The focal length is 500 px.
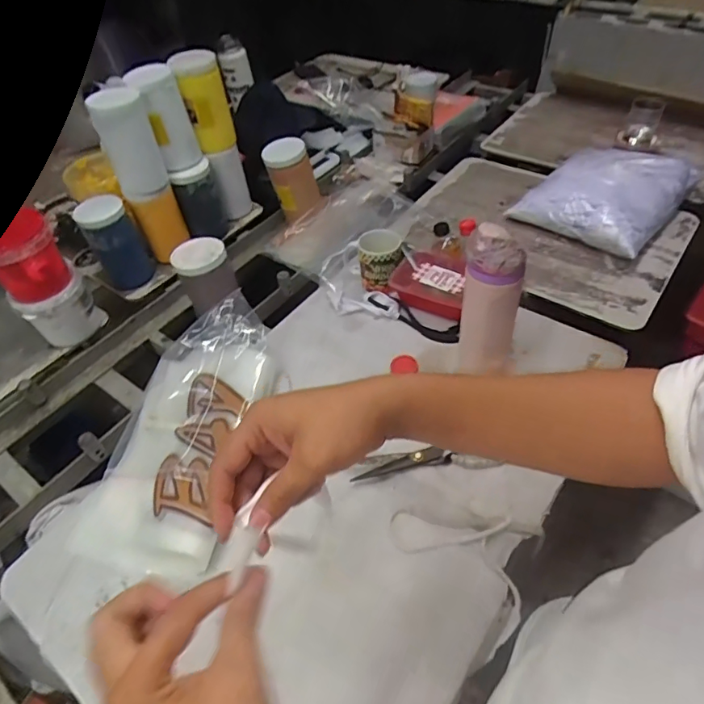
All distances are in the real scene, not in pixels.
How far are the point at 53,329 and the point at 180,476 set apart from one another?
466 millimetres

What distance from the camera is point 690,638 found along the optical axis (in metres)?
0.245

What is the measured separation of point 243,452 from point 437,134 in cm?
115.7

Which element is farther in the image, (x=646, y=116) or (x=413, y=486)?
(x=646, y=116)

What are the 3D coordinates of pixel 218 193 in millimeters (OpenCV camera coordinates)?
(-290, -345, 1082)

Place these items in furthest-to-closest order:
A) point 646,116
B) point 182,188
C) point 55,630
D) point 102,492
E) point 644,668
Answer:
1. point 646,116
2. point 182,188
3. point 102,492
4. point 55,630
5. point 644,668

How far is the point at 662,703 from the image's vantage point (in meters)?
0.241

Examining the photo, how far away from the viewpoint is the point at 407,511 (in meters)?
0.679

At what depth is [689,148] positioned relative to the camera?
1.275 m

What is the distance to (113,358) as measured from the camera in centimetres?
94.9

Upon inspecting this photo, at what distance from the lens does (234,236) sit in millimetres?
1205

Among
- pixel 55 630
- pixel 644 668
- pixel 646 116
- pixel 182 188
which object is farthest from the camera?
pixel 646 116

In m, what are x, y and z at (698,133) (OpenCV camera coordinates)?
(0.895, -0.563, 1.284)

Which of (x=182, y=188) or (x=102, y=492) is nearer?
(x=102, y=492)

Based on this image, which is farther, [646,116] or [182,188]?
[646,116]

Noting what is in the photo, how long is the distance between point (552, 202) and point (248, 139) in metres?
0.722

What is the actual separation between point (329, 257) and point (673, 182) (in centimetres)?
73.9

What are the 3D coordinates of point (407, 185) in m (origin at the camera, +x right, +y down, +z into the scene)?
(0.139, -0.419, 1.250)

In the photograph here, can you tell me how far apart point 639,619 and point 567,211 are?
0.872 metres

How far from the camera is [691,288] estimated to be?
155.8 cm

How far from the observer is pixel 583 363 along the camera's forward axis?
2.769 ft

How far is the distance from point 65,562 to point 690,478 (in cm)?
73.2

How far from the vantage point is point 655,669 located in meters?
0.258
